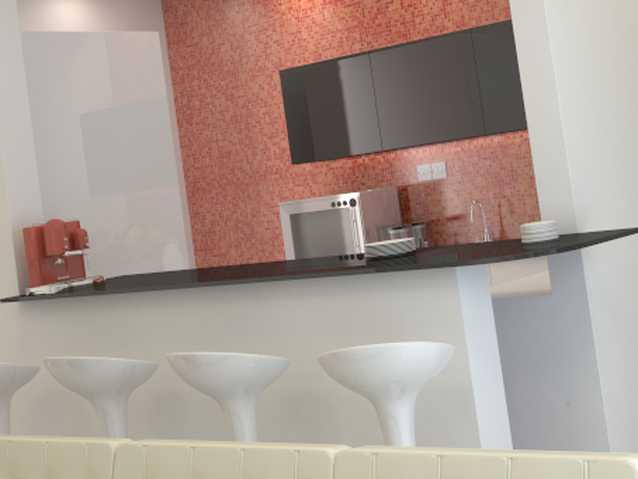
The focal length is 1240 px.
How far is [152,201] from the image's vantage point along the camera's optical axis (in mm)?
6949

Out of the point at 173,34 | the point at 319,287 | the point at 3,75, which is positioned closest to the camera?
the point at 319,287

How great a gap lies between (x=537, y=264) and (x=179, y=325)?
2649 millimetres

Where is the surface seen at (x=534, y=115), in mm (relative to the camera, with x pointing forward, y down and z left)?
(4805, -481, -843)

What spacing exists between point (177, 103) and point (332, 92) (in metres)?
1.92

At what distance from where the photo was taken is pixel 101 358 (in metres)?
4.92

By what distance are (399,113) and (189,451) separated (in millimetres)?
4899

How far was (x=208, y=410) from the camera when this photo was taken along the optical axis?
5302 mm

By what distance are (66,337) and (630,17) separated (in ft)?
9.60

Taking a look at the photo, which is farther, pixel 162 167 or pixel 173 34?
pixel 173 34

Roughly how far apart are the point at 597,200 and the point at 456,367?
97 cm

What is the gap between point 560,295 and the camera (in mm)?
4839

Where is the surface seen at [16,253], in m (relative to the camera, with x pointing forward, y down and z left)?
(6.07, 0.06, 1.44)

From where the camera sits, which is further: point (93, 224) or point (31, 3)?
point (31, 3)

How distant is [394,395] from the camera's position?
4.08 m

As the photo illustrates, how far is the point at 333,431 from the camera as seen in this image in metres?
4.86

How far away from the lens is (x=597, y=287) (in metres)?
4.82

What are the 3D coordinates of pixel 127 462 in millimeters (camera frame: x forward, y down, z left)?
(3418, 585, 504)

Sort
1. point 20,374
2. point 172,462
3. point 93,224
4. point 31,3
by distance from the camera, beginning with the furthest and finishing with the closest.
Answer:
point 31,3, point 93,224, point 20,374, point 172,462

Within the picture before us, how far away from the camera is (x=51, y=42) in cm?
651

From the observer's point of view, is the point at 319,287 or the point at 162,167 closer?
the point at 319,287

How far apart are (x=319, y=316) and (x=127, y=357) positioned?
1164 mm

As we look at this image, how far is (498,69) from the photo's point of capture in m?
7.37
